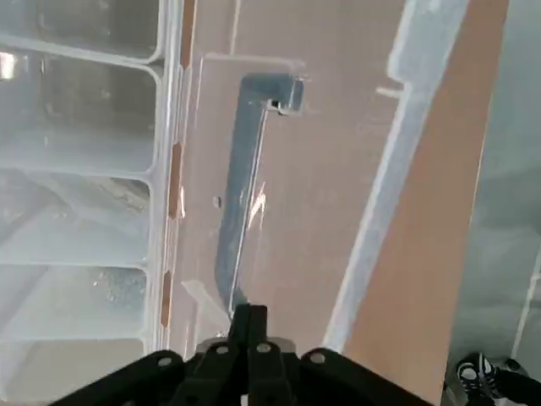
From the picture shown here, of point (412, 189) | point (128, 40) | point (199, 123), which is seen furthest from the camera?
point (412, 189)

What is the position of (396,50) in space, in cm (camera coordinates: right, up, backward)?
(7.5, 9.2, -19.5)

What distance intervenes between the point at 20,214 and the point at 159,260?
0.099 meters

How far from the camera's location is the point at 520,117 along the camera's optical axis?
1.188 metres

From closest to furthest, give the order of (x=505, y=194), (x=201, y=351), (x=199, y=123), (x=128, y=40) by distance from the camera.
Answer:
(x=201, y=351)
(x=199, y=123)
(x=128, y=40)
(x=505, y=194)

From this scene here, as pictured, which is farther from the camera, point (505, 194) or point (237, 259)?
point (505, 194)

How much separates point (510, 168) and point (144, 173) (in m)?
1.499

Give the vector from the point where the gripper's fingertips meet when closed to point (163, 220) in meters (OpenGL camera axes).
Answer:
(-0.052, 0.046, -0.027)

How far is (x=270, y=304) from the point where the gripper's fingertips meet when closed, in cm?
12.9

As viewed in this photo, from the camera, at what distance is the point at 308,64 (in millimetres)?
219

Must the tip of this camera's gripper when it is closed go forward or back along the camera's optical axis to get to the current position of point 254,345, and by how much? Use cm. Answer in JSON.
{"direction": "back", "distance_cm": 4.4}

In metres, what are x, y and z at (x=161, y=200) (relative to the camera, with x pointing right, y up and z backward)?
(-0.060, 0.002, -0.177)

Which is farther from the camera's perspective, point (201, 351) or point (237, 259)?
point (237, 259)

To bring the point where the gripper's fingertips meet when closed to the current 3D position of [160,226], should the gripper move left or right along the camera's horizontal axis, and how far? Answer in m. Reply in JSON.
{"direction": "left", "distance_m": 0.054}

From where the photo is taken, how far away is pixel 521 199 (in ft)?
4.383

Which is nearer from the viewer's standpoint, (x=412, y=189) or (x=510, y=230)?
(x=412, y=189)

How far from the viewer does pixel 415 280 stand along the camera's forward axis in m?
0.375

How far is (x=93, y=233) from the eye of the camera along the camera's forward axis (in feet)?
0.677

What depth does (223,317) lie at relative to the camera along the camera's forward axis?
0.227 m

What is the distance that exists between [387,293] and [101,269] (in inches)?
11.68

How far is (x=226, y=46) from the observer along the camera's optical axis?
19.3 cm

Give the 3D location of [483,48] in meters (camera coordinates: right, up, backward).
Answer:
(0.181, 0.133, -0.277)

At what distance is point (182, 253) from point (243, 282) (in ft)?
0.143

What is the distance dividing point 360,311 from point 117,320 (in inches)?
10.42

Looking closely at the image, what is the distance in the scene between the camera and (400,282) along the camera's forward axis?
37.2cm

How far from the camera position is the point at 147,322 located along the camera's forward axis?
0.211 meters

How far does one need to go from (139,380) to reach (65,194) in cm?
16.7
